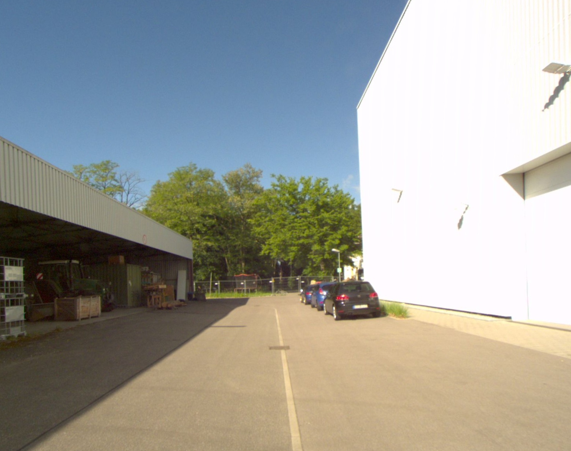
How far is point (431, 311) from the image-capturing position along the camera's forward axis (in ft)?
49.6

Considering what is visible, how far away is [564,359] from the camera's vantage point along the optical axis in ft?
20.5

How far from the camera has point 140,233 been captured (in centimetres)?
1978

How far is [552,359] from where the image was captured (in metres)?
6.41

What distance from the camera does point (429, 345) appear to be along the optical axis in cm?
817

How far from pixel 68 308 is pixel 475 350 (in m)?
14.7

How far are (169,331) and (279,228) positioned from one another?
31142 millimetres

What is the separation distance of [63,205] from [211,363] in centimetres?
912

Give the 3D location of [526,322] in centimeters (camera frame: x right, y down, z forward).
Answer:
(712, 290, 1055)

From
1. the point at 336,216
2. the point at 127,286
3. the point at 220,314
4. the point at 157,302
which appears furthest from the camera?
the point at 336,216

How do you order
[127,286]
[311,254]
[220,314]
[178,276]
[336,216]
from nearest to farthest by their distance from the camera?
[220,314] → [127,286] → [178,276] → [336,216] → [311,254]

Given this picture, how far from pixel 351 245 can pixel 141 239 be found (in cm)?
3053

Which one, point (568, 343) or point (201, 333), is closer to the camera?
point (568, 343)

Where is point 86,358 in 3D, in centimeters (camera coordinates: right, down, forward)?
(-455, 300, 751)

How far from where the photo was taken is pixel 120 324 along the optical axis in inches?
559

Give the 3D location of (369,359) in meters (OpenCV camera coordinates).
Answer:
(1.78, 2.80, 7.20)

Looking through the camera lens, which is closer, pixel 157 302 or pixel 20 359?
pixel 20 359

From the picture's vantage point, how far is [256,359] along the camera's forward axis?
7648 mm

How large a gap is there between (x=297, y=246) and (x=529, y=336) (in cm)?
3970

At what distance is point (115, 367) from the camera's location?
21.5 ft

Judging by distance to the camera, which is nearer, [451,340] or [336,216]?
[451,340]

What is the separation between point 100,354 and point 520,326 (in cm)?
1151

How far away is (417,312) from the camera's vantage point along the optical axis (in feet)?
50.6
